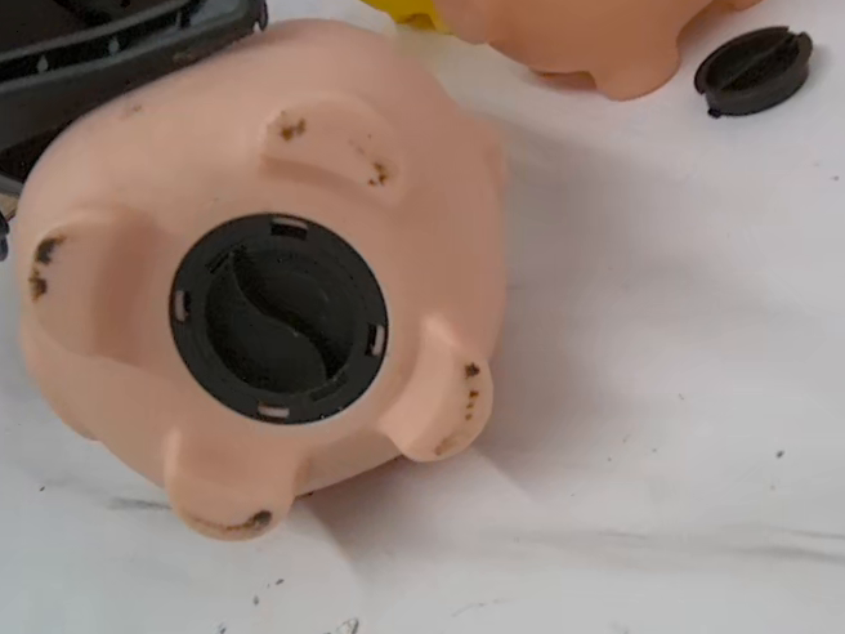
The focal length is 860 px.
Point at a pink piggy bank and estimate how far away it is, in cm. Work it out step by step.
Position in the image: (262, 242)
Edge pixels: (32, 375), (502, 184)
Span in the image = sqrt((502 - 32)^2 + (375 - 184)^2) = 507 px
Real span ≈ 10.2 cm
Distance from the camera = focal length * real span / span in the image = 860 * 10.2 / 507 = 17.3 cm
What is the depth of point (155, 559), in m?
0.245
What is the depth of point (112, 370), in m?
0.172
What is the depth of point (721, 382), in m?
0.198
